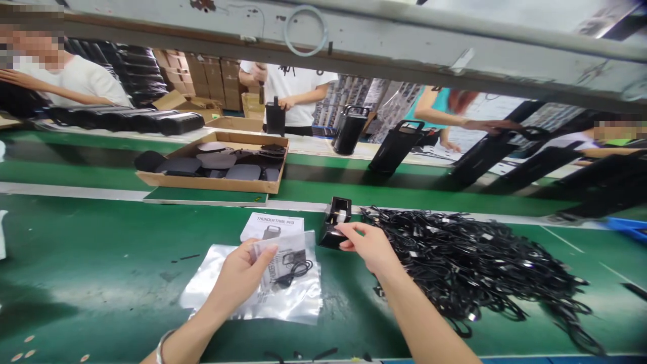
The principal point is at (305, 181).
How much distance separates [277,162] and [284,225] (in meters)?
0.268

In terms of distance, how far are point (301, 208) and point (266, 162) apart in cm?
21.5

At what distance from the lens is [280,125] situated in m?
0.843

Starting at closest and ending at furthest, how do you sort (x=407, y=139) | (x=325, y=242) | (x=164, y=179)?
1. (x=325, y=242)
2. (x=164, y=179)
3. (x=407, y=139)

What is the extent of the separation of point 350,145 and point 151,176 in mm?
762

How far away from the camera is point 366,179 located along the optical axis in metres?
0.821

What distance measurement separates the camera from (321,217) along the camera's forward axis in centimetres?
41.9

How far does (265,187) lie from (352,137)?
56.0 centimetres

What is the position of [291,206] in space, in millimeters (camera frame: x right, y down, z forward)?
(-40, 93, 447)

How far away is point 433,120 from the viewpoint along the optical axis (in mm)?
684

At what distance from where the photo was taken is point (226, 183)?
15.93 inches

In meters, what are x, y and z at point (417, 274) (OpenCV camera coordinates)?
(0.212, 0.232, 0.299)

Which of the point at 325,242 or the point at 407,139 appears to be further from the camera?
the point at 407,139

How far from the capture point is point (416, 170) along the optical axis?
0.865 metres

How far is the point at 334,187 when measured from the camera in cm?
89.2

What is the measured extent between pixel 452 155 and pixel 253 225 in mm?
1281

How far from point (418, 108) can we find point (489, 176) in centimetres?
69.4

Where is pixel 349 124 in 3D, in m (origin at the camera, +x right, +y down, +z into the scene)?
(0.200, -0.343, 0.715)

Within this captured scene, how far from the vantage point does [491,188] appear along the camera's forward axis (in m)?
0.845

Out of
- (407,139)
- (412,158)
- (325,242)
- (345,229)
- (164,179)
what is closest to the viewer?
(345,229)

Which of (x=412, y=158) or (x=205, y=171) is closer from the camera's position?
(x=205, y=171)

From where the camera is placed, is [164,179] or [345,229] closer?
[345,229]

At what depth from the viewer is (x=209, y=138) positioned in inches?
26.77
